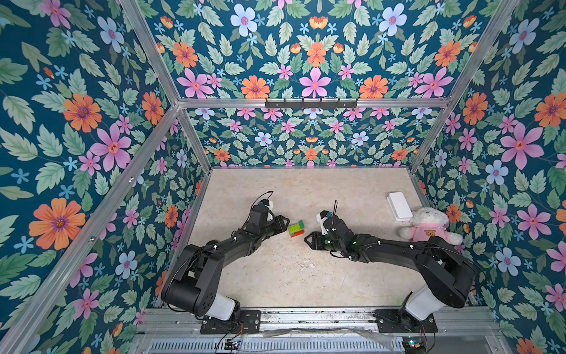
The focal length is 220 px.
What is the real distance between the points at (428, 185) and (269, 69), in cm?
96.3
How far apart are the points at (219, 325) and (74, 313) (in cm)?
36.6
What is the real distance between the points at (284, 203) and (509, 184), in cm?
85.1
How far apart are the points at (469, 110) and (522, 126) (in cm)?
24.3
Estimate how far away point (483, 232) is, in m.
0.812
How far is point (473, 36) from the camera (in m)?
0.772
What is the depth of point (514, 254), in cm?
70.0
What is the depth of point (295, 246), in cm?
93.5
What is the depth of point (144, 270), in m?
0.784
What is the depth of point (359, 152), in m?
1.192
